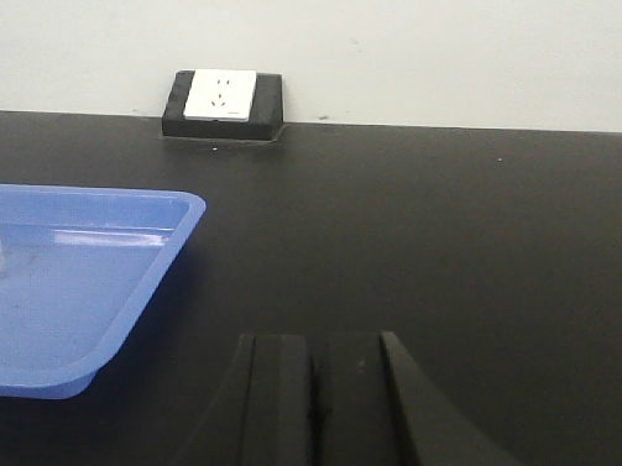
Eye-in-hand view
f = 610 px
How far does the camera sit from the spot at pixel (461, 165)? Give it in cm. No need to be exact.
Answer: 69 cm
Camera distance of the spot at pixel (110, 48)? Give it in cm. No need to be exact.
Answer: 85 cm
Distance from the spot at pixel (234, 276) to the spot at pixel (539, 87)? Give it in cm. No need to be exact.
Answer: 53 cm
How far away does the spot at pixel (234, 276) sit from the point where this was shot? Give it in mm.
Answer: 475 mm
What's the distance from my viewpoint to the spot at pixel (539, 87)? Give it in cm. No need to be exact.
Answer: 80 cm
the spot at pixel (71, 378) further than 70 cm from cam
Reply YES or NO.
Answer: NO
